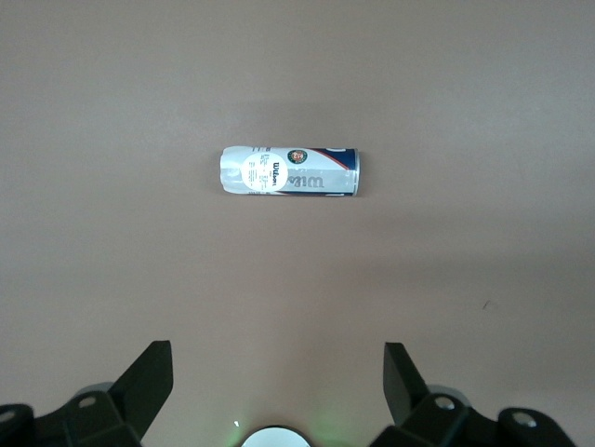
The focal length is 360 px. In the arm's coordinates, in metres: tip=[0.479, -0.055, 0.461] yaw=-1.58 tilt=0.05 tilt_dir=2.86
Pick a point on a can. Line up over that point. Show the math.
Can: at (273, 171)
Where the gripper would land: (298, 227)
Offset right in the image ≈ -0.034 m
Offset up in the image ≈ 0.095 m
Image right, in the arm's axes = (cos(yaw), sin(yaw)) = (cos(-1.58), sin(-1.58)) = (-0.009, -1.000)
Image up, in the arm's axes = (-sin(yaw), cos(yaw)) = (1.000, -0.009)
Move = offset right * image right + offset up * image up = -0.034 * (-0.009, -1.000) + 0.095 * (1.000, -0.009) = (0.095, 0.033) m
Target = tip + move = (0.479, -0.055) + (0.095, 0.033) = (0.574, -0.022) m
Distance to move = sqrt(0.095^2 + 0.033^2) = 0.101 m
Already lined up (within 0.02 m)? 0.101 >= 0.02, so no
